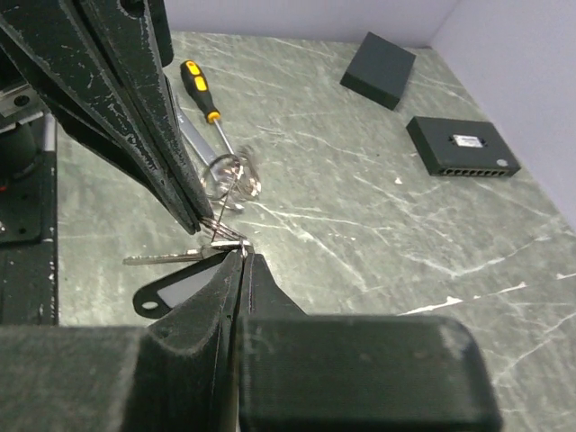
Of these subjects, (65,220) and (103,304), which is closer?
(103,304)

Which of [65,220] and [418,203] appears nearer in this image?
[65,220]

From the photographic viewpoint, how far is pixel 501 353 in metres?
0.453

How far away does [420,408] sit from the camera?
30 mm

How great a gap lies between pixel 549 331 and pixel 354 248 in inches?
10.25

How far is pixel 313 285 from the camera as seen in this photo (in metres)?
0.426

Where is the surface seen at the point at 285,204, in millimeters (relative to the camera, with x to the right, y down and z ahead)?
(-4, -14, 477)

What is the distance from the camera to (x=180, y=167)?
136mm

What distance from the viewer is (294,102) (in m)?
0.591

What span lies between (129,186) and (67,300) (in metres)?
0.140

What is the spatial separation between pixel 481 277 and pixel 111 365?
54.6 cm

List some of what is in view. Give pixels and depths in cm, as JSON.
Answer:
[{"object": "key", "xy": [160, 258], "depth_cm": 38.3}, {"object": "yellow-and-black screwdriver", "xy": [199, 90], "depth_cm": 51.2}]

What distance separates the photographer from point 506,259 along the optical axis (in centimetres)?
53.9

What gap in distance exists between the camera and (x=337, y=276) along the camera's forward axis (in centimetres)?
44.3

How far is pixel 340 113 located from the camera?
60.8 cm

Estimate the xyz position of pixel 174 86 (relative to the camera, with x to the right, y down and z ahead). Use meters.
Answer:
(-0.159, -0.180, 0.531)

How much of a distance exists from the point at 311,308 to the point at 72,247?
0.814 feet

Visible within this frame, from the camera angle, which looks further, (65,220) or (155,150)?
(65,220)
